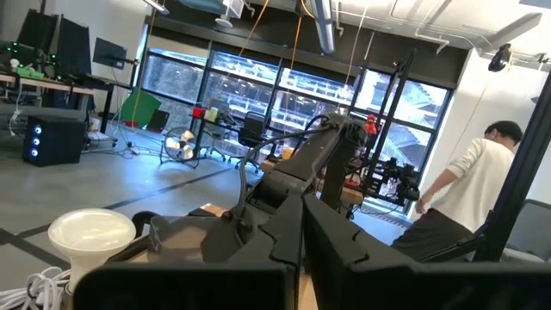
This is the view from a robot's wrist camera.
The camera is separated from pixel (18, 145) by 9.9 feet.
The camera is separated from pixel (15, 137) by 9.8 feet.
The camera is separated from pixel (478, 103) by 12.9 feet.
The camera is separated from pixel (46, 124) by 9.0 feet.
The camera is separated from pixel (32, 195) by 7.5 feet.
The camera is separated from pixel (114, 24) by 15.1 feet.
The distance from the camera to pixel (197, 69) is 16.7 feet.
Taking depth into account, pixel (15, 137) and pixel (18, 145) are 0.3 feet apart.
